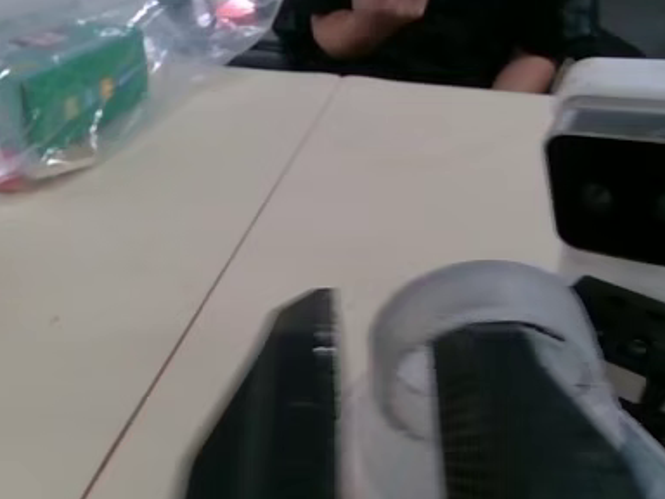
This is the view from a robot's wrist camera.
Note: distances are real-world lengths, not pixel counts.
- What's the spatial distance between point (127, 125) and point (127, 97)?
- Looks like 0.9 in.
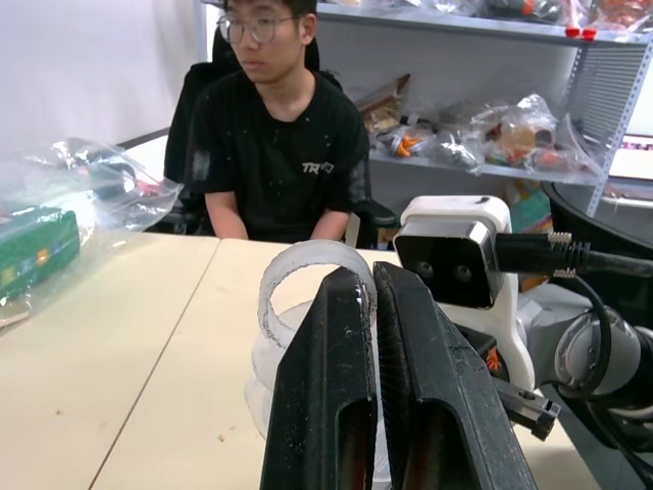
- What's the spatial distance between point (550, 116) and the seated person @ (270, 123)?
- Looks like 40.7 in.
